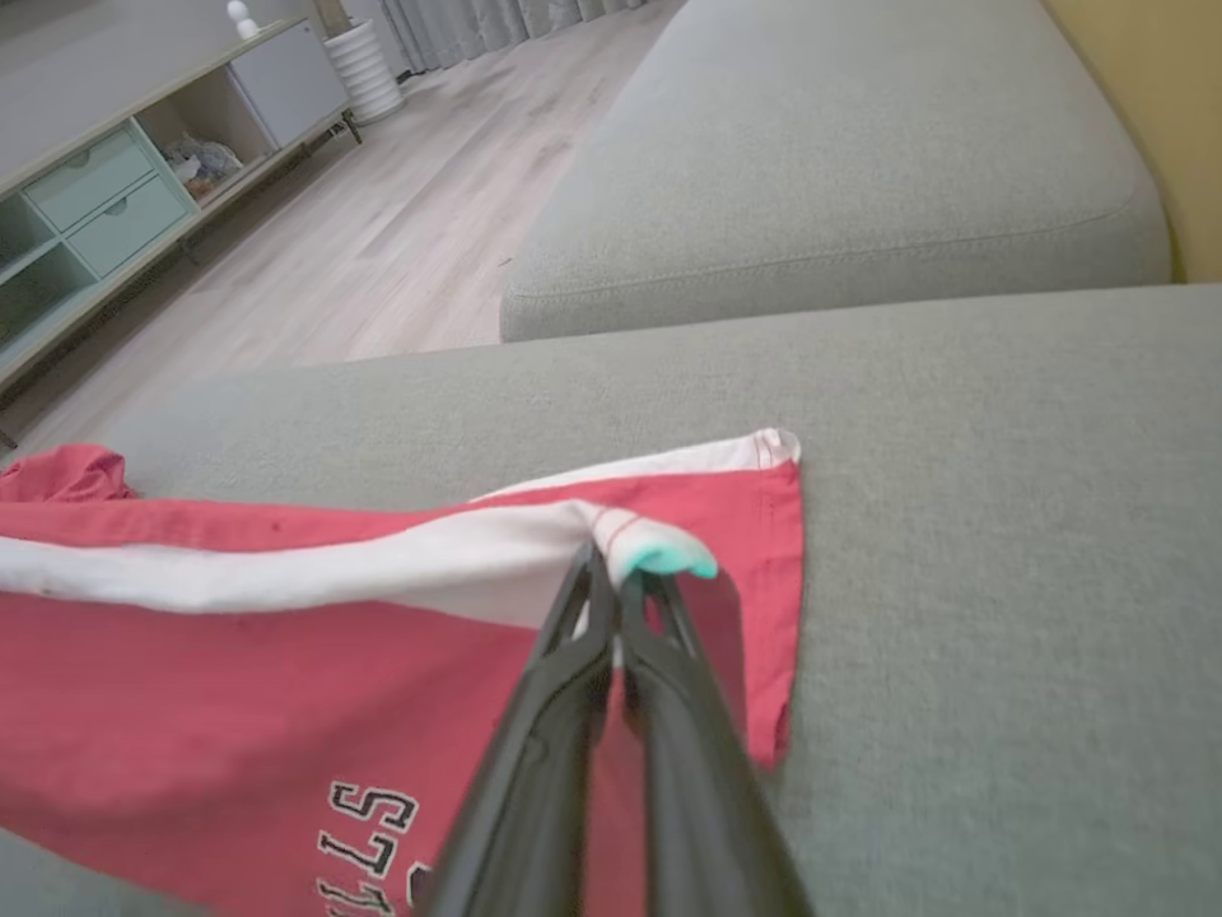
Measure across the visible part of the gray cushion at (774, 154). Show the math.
Real size ≈ 50.9 cm
Endpoints: (567, 173), (1119, 124)
Size in the image = sqrt((1119 - 567)^2 + (173 - 124)^2) = 554 px
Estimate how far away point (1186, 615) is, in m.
0.196
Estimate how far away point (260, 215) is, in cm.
250.5
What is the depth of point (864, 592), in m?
0.231
